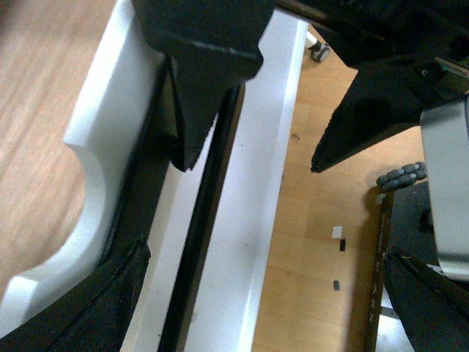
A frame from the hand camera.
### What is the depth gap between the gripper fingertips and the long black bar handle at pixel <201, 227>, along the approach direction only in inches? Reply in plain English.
I'd say 0.4in.

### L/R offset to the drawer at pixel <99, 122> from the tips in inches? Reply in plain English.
Around 1.9in to the left.

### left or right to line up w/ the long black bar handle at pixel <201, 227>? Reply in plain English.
Left, no doubt.

